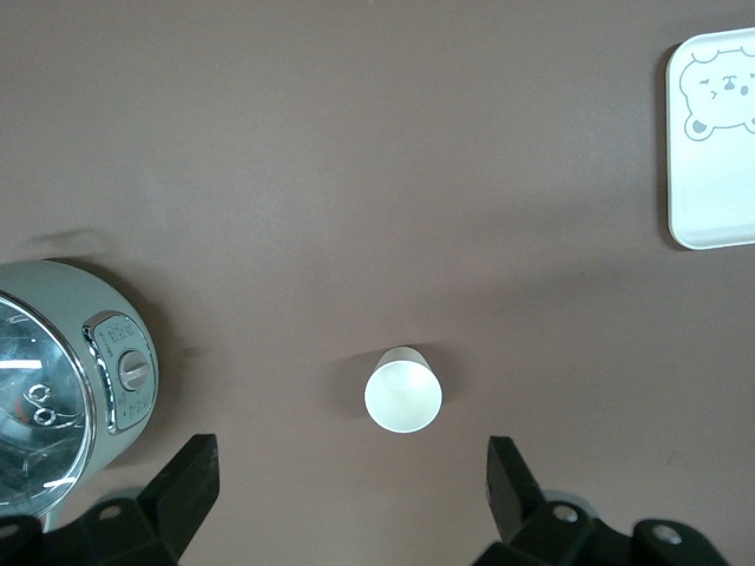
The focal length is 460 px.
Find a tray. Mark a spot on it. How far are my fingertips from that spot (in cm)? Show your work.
Where the fingertips would meet: at (352, 460), depth ≈ 16.4 cm
Tray: at (711, 67), depth ≈ 47.6 cm
Forward = object depth − fingertip depth = 47.6 − 16.4 = 31.2 cm
Right of the fingertips ≈ 35.7 cm
Down from the fingertips ≈ -29.3 cm
Straight-line distance = √(forward² + right² + down²) = √(31.2² + 35.7² + (-29.3)²) = 55.7 cm
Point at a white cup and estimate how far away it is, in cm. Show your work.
Location: (396, 407)
Edges: (386, 429), (423, 359)
Size in pixels = √((423 − 386)² + (429 − 359)²) = 79 px
Actual size ≈ 8.0 cm
Depth = focal length × actual size ÷ size in pixels = 460 × 8.0 ÷ 79 = 46.6 cm
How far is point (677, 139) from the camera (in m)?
0.489
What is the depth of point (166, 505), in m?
0.117
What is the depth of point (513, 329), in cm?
53.0
